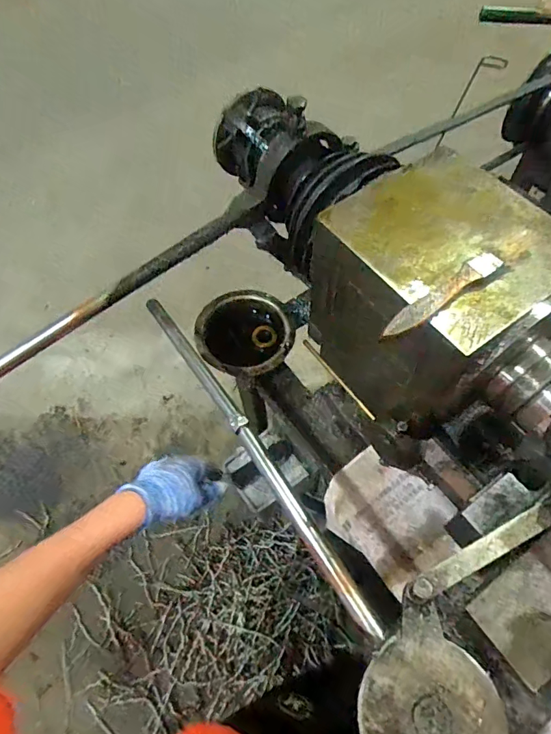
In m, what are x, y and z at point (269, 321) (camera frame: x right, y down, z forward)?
(-0.008, -0.065, 0.652)

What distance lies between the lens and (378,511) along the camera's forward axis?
1.812ft

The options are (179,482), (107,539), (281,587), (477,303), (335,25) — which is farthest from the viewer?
(335,25)

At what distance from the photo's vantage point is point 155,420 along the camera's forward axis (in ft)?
4.88

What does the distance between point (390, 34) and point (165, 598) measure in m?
1.67

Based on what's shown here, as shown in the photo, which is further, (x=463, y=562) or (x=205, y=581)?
(x=205, y=581)

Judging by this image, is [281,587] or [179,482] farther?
[281,587]

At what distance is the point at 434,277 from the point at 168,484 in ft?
1.13

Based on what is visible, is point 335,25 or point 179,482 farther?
point 335,25

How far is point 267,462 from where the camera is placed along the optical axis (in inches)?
17.30

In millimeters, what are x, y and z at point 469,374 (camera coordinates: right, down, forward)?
(146, 6, 342)

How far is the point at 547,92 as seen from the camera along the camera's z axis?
58.4 cm

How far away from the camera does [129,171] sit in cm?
114.9

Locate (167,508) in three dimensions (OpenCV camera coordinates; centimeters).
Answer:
(-11.5, 15.1, 48.9)

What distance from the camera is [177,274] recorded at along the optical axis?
1.67m

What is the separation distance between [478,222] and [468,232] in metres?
0.01

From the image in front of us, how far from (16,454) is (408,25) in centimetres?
172.0

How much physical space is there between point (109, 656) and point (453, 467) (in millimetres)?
1078

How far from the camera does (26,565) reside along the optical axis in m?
0.39

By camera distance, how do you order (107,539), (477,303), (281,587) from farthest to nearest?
(281,587) > (107,539) > (477,303)

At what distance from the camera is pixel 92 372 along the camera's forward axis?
168.6 centimetres

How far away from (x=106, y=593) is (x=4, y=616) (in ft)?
3.06

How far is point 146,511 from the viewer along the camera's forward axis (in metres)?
0.47
